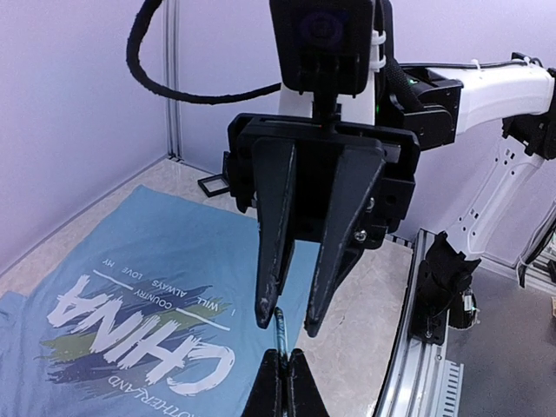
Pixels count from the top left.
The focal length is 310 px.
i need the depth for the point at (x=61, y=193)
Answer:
I'd estimate 57.4 centimetres.
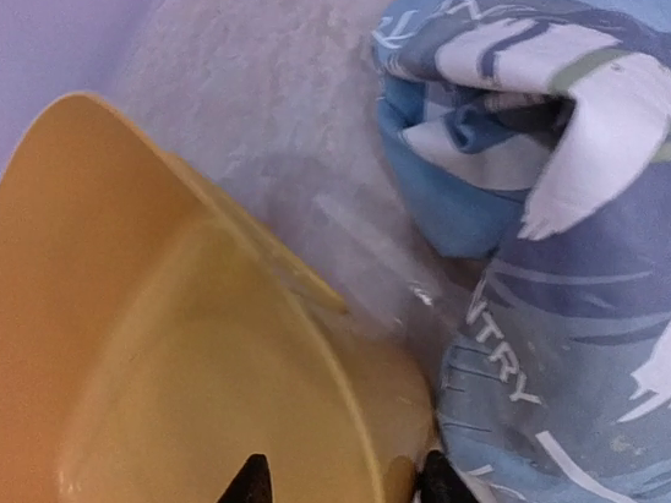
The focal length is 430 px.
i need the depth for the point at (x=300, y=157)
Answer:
I'd estimate 23.2 centimetres.
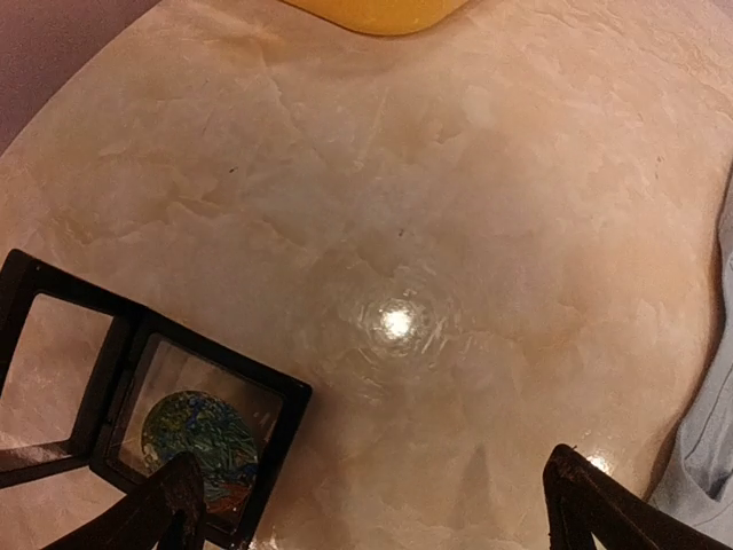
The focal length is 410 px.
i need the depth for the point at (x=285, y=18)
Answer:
I'd estimate 18.3 centimetres.
